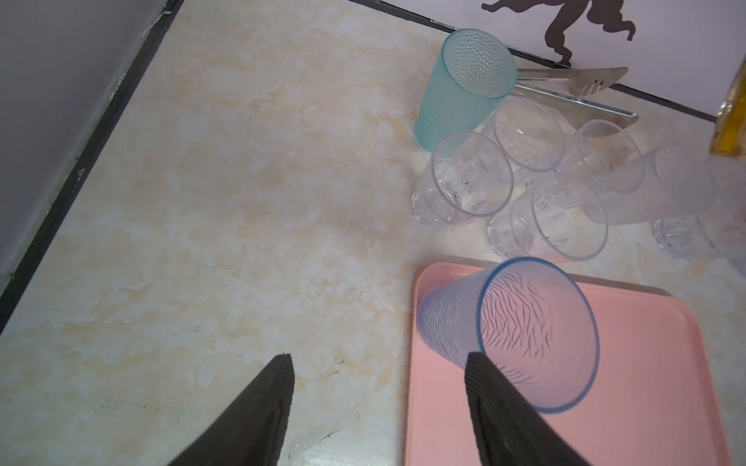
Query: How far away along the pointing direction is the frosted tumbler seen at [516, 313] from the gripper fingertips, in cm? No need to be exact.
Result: About 11 cm.
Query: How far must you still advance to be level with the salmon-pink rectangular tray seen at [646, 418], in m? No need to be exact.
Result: About 0.11 m.
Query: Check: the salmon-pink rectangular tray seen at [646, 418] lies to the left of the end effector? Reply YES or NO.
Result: NO.
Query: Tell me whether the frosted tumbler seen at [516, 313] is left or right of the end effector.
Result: Right.
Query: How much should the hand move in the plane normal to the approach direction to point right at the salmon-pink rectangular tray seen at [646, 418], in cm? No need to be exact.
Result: Right: 31 cm / down: 24 cm.
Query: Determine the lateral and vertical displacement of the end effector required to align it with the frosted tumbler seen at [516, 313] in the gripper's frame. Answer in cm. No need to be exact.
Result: Right: 12 cm / down: 8 cm.
